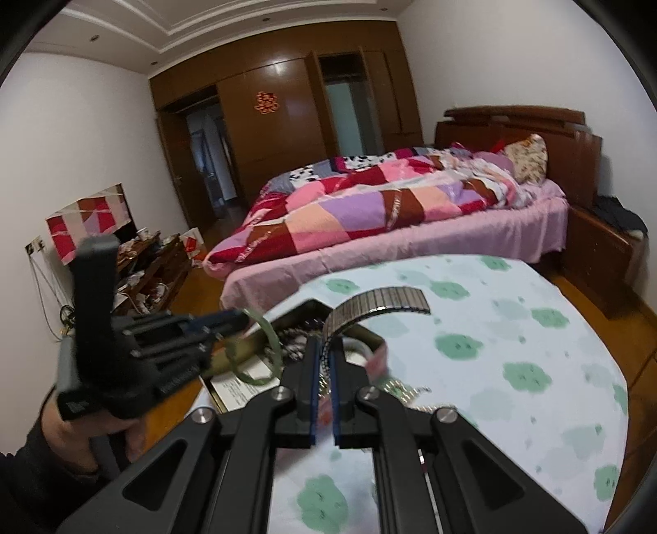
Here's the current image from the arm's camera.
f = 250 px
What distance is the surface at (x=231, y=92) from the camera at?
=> 2.43 metres.
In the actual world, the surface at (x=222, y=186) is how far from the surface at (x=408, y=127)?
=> I'd say 3.45 metres.
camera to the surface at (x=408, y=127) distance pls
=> Somewhere near 2.89 metres.
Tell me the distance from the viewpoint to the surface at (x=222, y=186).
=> 4.35 metres, roughly.
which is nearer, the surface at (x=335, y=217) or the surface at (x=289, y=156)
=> The surface at (x=335, y=217) is the nearer one.
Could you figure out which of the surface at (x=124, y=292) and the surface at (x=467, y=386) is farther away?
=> The surface at (x=124, y=292) is further.
